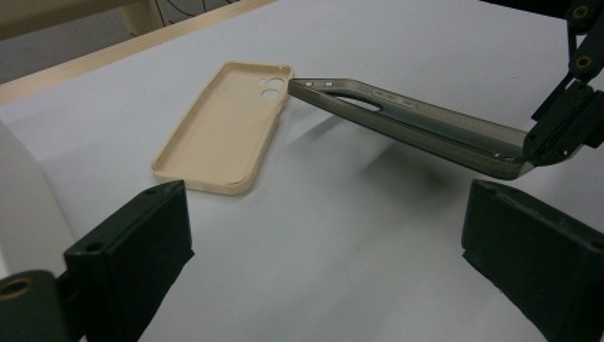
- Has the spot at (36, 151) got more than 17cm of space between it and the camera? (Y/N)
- Y
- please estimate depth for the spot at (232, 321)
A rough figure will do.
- 17cm
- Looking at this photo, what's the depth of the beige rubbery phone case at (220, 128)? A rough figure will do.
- 28cm
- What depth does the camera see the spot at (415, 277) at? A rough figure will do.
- 19cm
